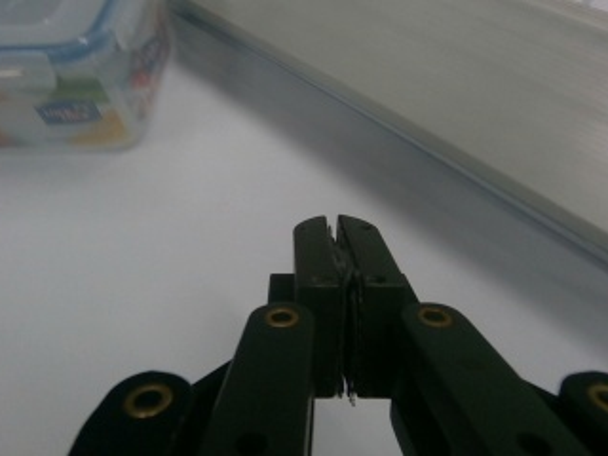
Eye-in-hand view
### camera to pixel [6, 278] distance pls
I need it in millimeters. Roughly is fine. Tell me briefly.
The scene depth at pixel [6, 278] is 192 millimetres.

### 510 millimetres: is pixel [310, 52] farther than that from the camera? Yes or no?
no

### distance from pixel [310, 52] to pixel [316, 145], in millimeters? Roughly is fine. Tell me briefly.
The distance from pixel [310, 52] to pixel [316, 145] is 63 millimetres.

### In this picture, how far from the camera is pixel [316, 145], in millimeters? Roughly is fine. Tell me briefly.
The scene depth at pixel [316, 145] is 226 millimetres.

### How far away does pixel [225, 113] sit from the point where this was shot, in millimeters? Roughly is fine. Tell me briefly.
Pixel [225, 113] is at a depth of 244 millimetres.

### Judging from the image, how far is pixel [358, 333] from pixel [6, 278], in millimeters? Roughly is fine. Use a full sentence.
The real-world distance between pixel [358, 333] and pixel [6, 278] is approximately 189 millimetres.

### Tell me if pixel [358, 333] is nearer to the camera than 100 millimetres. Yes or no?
yes

